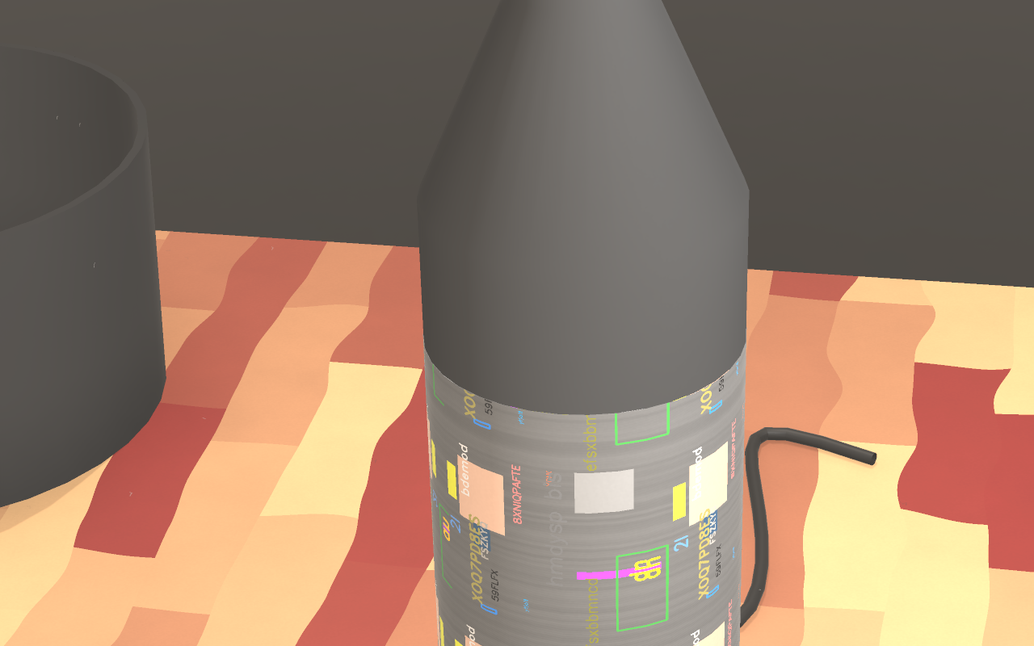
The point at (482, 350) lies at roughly 0.574 meters from the camera.
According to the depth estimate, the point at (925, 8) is 2.938 meters from the camera.
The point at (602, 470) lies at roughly 0.580 meters from the camera.
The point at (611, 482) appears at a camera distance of 0.582 meters.
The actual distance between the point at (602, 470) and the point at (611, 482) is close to 0.004 meters.
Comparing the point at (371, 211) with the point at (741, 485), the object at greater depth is the point at (371, 211).
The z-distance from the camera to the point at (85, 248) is 0.804 meters.
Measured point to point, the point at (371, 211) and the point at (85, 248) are 1.720 meters apart.
